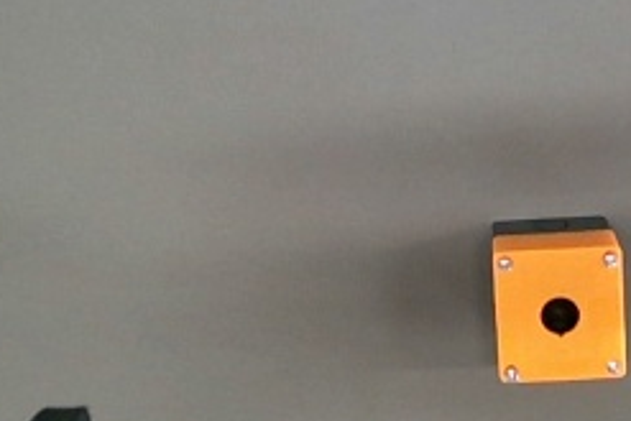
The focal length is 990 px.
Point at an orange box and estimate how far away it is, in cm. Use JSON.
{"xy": [558, 269], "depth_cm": 55.6}
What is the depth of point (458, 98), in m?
0.60
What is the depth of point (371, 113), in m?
0.60
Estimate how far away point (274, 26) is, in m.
0.60
